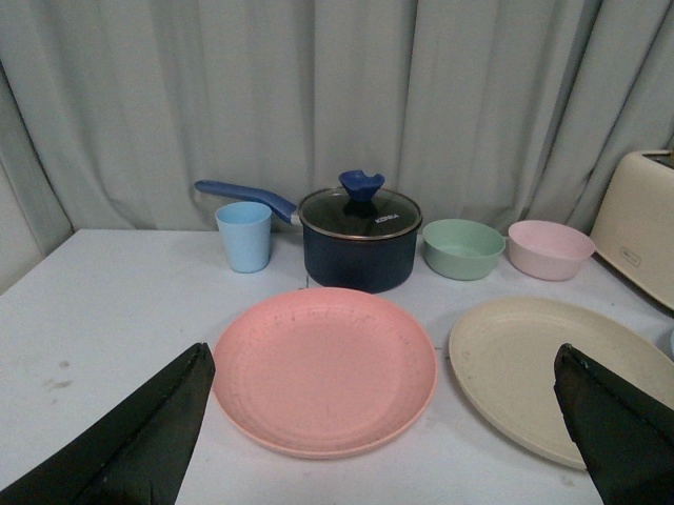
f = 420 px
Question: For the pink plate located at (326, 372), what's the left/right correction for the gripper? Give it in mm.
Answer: left: 19 mm

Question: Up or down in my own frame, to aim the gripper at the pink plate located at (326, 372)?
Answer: down

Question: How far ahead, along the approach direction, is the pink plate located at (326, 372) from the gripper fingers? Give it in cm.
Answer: 24.8 cm

